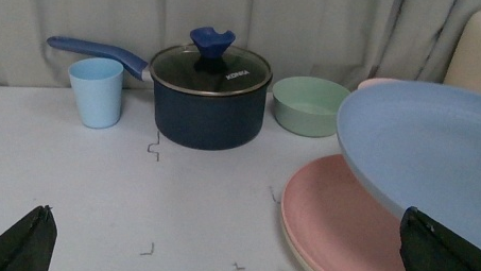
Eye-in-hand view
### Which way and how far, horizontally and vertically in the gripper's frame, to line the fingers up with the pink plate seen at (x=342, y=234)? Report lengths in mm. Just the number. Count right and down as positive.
(160, 251)

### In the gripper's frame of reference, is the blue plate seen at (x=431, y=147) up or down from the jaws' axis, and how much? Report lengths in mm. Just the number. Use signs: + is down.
152

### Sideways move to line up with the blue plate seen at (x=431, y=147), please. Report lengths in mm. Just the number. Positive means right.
231

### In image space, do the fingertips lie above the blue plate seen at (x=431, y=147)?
no

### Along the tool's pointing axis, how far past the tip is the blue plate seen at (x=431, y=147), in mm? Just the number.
256

